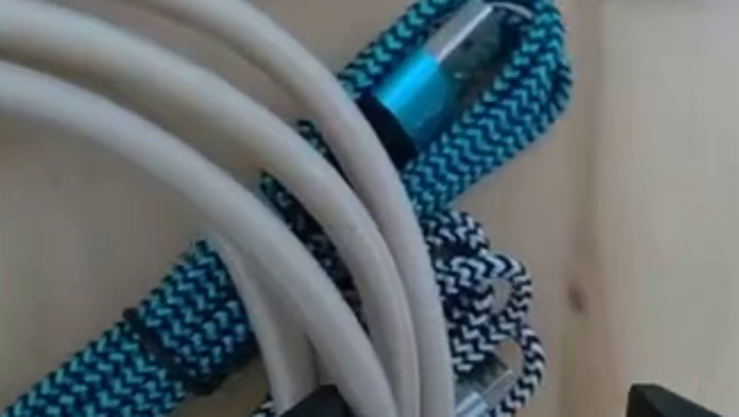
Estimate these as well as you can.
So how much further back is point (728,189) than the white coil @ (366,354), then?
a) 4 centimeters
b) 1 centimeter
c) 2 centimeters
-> a
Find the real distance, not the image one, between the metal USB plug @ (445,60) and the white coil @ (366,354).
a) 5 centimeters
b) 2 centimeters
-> a
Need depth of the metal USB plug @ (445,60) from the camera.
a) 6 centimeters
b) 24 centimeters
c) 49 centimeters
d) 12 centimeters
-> d
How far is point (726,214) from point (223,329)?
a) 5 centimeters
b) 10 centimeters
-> b
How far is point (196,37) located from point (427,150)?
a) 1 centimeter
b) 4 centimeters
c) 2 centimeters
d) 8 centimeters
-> b
